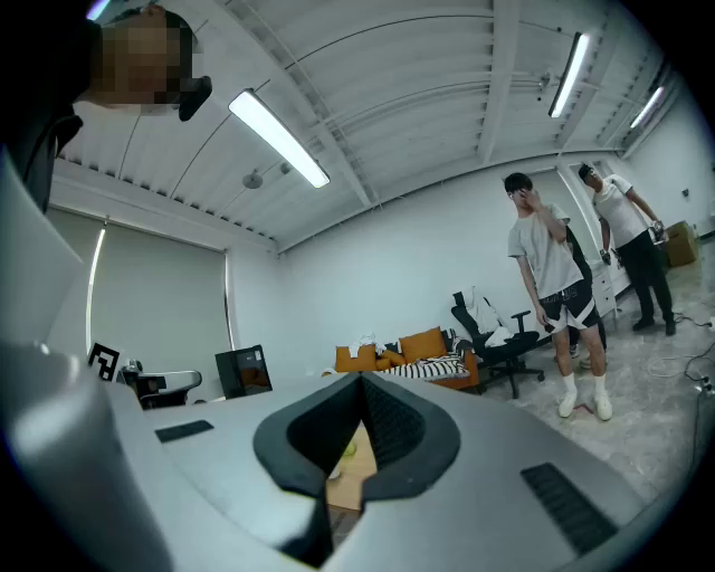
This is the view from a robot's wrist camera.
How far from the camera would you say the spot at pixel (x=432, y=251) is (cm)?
218.9 centimeters.

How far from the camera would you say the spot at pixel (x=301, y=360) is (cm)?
270.3 centimeters.

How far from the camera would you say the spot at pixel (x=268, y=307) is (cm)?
253.0 centimeters.

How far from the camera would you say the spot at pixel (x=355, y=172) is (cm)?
197.9 centimeters.

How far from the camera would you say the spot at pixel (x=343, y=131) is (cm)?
138.6 centimeters.

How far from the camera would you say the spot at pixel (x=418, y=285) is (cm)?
220.9 centimeters.

